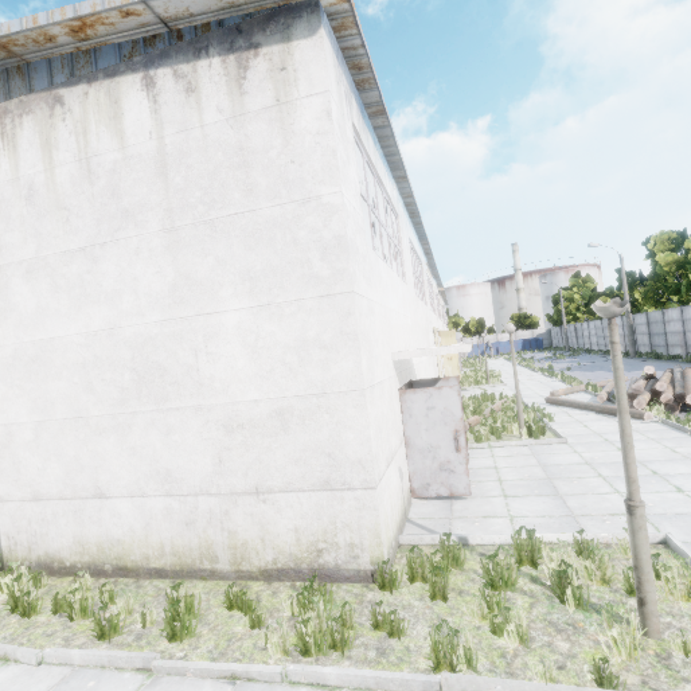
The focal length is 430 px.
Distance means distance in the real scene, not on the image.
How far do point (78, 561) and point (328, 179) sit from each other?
7209 mm

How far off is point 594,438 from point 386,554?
342 inches

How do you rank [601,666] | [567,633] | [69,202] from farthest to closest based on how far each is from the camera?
[69,202]
[567,633]
[601,666]

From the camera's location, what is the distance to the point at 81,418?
23.0 ft

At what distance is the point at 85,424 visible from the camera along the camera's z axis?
6978 millimetres

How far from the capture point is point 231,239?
20.6ft

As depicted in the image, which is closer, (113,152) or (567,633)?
(567,633)

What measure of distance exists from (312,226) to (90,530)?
5996 mm

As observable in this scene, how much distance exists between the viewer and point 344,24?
642cm

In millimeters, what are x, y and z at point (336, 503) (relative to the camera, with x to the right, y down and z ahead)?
(-119, 2175, 5894)

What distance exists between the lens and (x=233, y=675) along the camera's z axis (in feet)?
14.0

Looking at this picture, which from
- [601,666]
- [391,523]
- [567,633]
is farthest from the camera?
[391,523]

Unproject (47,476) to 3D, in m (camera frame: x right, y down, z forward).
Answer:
(-4.95, 2.19, 7.19)

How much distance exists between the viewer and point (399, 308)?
10.4 meters

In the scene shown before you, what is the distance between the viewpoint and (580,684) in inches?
146

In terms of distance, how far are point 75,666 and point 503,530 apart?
598 cm

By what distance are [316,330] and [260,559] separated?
3.43 metres

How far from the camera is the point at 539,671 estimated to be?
3.92 m

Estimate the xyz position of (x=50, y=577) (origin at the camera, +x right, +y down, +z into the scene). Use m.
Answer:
(-4.92, 3.87, 7.18)

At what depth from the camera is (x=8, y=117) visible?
24.0ft

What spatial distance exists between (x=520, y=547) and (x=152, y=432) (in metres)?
5.63

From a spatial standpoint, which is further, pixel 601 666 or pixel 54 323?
pixel 54 323

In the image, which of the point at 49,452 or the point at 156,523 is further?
the point at 49,452
